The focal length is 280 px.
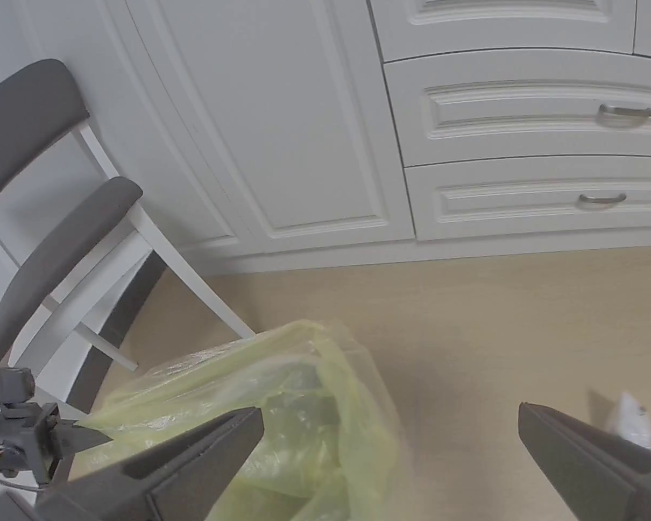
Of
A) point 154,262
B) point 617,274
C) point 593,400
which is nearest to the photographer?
point 593,400

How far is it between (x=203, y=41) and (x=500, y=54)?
0.46 m

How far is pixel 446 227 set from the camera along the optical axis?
54.7 cm

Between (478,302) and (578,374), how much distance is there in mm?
242

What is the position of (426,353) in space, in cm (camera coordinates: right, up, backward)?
(18.8, -17.7, -48.7)

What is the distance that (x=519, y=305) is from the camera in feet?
1.54

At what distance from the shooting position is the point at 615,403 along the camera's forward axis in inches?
10.43

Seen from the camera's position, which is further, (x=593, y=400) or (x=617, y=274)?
(x=617, y=274)

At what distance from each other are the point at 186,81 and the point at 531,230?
0.74 m

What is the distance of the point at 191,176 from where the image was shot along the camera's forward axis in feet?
2.02

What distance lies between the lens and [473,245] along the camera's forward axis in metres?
0.57

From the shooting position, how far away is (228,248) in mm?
781

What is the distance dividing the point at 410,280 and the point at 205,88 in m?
0.58

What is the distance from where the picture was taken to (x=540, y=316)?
17.08 inches

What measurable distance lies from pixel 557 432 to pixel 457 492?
1.332 feet

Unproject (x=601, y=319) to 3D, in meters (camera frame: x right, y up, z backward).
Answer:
(0.530, -0.113, -0.367)

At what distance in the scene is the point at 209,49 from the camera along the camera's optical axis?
1.309ft

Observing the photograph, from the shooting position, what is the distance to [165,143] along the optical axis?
1.841ft

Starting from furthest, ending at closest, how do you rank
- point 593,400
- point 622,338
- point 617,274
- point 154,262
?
point 154,262 > point 617,274 > point 622,338 > point 593,400

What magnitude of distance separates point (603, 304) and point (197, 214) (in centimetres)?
96.8

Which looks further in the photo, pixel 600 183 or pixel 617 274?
pixel 617 274

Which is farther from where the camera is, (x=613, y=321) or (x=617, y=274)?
(x=617, y=274)

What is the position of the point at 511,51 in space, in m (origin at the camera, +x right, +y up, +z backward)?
(0.245, 0.304, -0.281)
